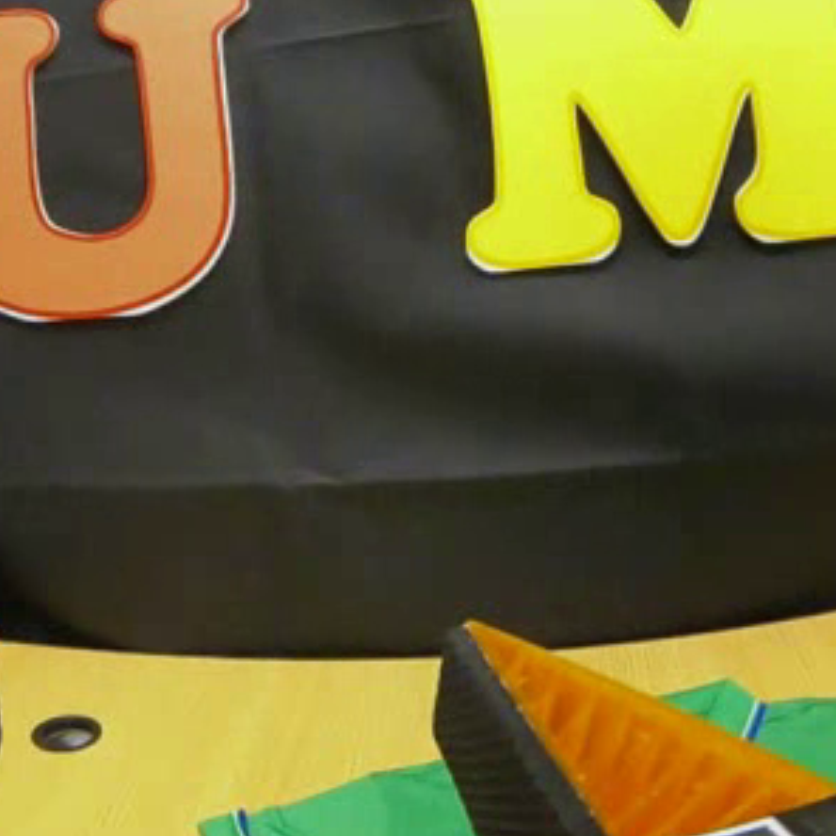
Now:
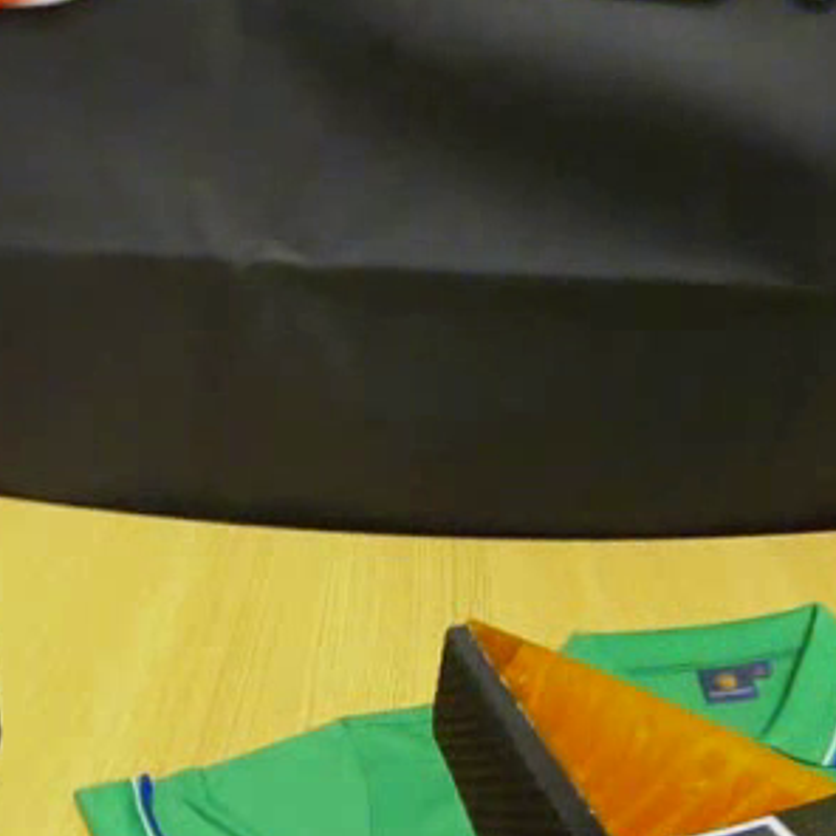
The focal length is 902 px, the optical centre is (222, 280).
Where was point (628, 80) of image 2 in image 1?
[543, 333]
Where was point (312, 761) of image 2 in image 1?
[354, 804]
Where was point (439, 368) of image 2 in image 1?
[435, 543]
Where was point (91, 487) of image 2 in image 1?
[200, 644]
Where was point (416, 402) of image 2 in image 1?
[423, 568]
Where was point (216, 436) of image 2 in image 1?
[285, 602]
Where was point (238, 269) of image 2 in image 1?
[288, 488]
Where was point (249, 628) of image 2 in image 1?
[315, 729]
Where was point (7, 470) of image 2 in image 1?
[136, 636]
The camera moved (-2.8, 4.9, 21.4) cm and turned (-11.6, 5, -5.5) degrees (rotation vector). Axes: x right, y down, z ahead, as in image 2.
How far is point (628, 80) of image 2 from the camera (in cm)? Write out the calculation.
Same point in image 1: (543, 333)
Lens distortion: too large to triangulate
Depth ≈ 40.4 cm
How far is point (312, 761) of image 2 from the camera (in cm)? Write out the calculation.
Same point in image 1: (354, 804)
Lens distortion: too large to triangulate
Depth ≈ 30.4 cm
